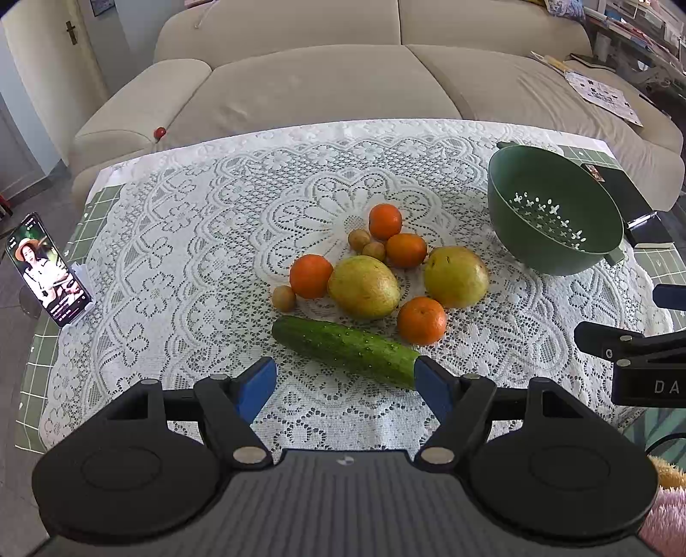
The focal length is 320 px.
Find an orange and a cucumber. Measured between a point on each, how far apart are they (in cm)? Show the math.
Orange: at (422, 321), depth ≈ 28.6 cm
Cucumber: at (360, 352), depth ≈ 27.1 cm
Offset in the image plane ≈ 6.3 cm
Depth offset = 28.6 - 27.1 = 1.5 cm
Total distance = √(offset in the image plane² + depth offset²) = √(6.3² + 1.5²) = 6.5 cm
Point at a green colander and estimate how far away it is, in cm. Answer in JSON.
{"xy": [553, 217], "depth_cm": 39.6}
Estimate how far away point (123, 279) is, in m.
0.38
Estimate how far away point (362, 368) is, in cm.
27.1
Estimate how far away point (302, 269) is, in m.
0.32
